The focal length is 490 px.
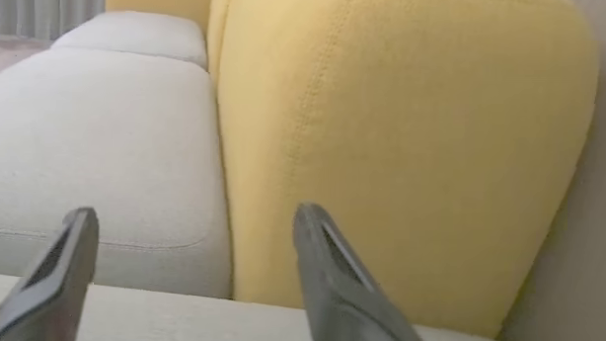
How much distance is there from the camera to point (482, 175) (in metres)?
0.514

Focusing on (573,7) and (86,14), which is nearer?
(573,7)

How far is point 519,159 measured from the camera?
0.516 meters

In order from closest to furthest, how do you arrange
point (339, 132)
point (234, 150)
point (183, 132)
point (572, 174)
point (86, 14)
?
point (339, 132), point (572, 174), point (234, 150), point (183, 132), point (86, 14)

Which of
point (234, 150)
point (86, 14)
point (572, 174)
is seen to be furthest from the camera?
point (86, 14)

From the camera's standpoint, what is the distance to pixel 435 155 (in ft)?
1.631

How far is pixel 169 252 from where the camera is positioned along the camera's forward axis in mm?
565

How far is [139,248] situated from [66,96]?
50.7cm

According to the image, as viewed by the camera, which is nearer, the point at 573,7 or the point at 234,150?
the point at 573,7

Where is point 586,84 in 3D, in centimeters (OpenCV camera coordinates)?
(25.4, -7.8, 51.1)

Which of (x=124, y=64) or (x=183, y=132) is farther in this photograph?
(x=124, y=64)

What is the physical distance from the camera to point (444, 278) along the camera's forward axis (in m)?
0.558

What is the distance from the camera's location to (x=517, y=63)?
1.588ft

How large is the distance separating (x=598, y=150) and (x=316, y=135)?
0.287 metres

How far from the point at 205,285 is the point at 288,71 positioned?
0.272 metres

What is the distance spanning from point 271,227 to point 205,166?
0.287 m

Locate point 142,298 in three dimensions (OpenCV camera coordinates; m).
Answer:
(-0.140, 0.114, 0.410)

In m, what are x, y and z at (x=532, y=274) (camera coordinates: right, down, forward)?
(0.253, 0.118, 0.613)

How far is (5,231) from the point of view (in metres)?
0.506

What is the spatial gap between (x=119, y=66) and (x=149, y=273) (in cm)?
84.2

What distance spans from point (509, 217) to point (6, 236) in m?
0.543

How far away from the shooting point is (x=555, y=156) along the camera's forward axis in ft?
1.723

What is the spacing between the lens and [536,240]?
566 mm
